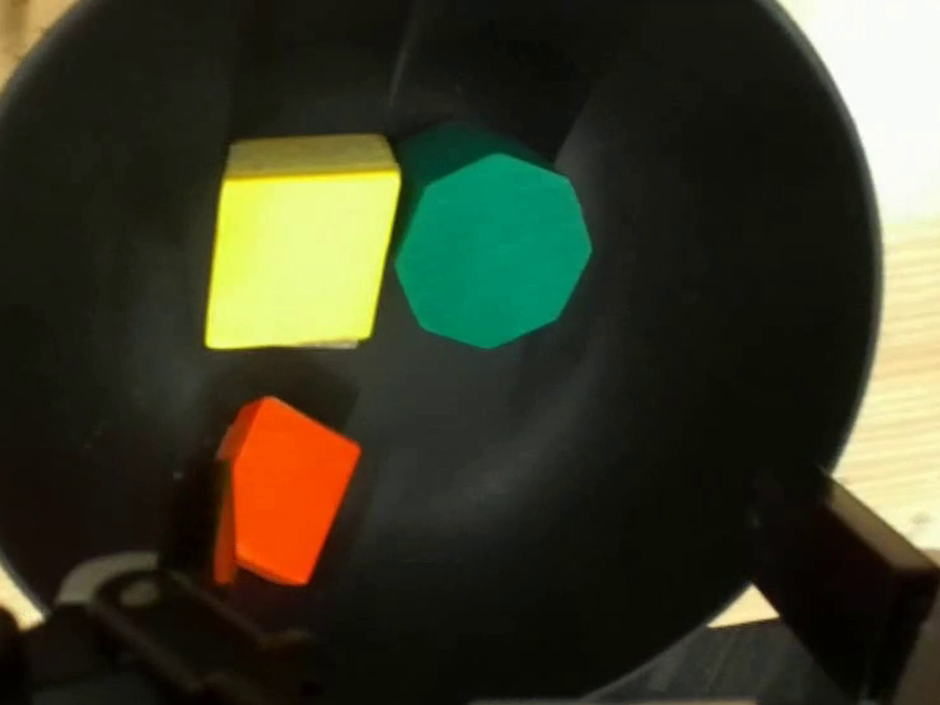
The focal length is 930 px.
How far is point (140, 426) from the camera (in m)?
0.221
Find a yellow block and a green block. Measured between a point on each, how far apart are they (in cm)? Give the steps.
Yellow block: pixel (311, 186), depth ≈ 17.4 cm
Green block: pixel (491, 256), depth ≈ 18.4 cm
Offset across the image ≈ 3.7 cm
Depth offset = 18.4 − 17.4 = 1.0 cm
Straight-line distance = √(offset across the image² + depth offset²) = √(3.7² + 1.0²) = 3.8 cm
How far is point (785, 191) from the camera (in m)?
0.175
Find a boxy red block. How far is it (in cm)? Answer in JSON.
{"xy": [288, 456], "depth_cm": 21.7}
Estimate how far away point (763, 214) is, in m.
0.182
